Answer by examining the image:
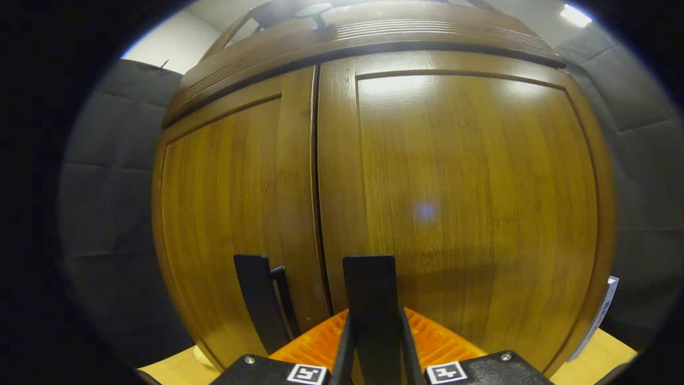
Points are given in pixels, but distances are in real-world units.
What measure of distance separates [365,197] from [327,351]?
109mm

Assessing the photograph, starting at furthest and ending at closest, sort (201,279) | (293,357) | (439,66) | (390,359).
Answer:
(201,279)
(439,66)
(390,359)
(293,357)

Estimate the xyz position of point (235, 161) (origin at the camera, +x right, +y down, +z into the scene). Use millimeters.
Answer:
(-100, -34, 182)

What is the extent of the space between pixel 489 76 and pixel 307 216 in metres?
0.200

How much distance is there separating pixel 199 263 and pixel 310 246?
14.5 cm

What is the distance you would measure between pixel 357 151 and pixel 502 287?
0.158 m

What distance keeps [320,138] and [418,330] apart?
0.158 metres

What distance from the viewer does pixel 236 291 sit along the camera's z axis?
0.558ft

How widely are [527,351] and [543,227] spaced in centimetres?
14.7

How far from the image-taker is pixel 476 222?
0.123m

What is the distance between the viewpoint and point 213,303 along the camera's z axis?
0.179m

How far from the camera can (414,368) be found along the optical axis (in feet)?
0.176

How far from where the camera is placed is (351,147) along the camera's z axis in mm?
150

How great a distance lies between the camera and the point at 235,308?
0.170 meters

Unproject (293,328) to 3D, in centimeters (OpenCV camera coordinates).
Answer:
(-4.4, 11.8, 13.6)

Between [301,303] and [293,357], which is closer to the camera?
[293,357]

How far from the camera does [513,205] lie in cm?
11.6

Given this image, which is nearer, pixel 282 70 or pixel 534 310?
pixel 534 310

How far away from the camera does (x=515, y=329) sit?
0.100 meters

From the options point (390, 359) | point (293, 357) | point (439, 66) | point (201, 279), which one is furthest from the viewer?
point (201, 279)

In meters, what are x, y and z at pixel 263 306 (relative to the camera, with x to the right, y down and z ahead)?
(-0.059, 0.086, 0.123)

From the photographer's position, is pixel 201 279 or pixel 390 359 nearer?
pixel 390 359

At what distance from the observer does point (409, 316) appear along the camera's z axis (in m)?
0.107
